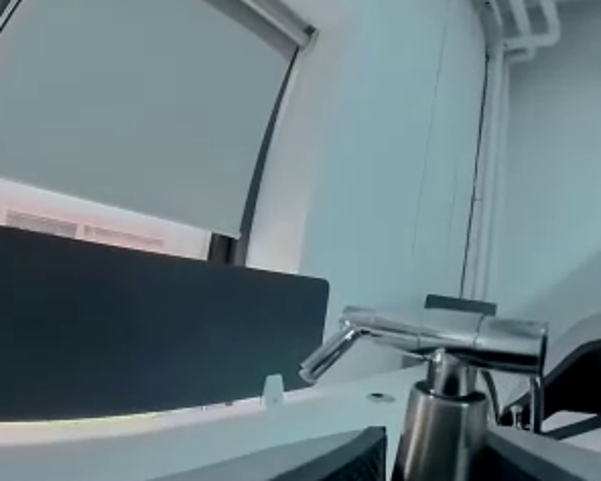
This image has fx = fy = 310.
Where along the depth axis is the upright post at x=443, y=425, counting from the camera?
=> 0.065 metres
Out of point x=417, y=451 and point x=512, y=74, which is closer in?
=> Point x=417, y=451
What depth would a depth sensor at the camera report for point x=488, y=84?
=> 1.545 metres
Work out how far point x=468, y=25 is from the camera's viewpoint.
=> 1.383 metres
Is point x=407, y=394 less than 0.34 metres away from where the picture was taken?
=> No
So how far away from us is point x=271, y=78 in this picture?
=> 0.909 metres
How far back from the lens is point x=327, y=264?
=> 0.783 metres
